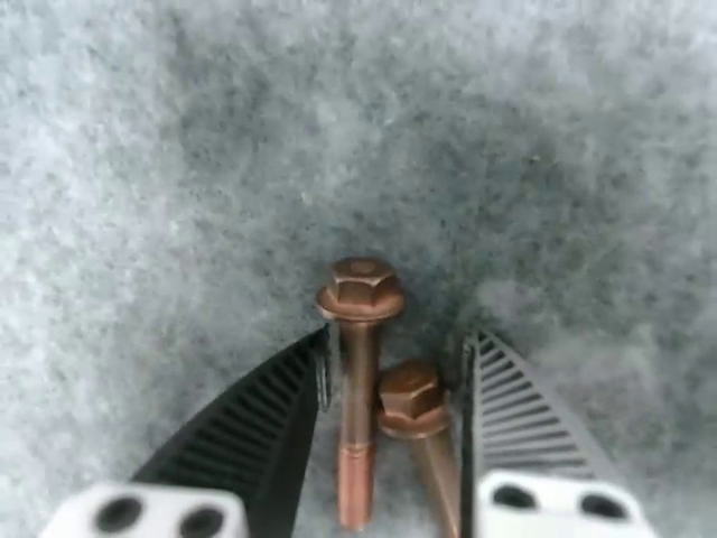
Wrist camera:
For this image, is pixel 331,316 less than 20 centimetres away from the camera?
yes
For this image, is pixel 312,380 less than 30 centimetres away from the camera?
yes
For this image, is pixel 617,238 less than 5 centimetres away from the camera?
no
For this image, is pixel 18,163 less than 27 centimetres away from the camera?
yes
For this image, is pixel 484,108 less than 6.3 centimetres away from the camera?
no
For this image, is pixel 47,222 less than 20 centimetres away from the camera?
yes
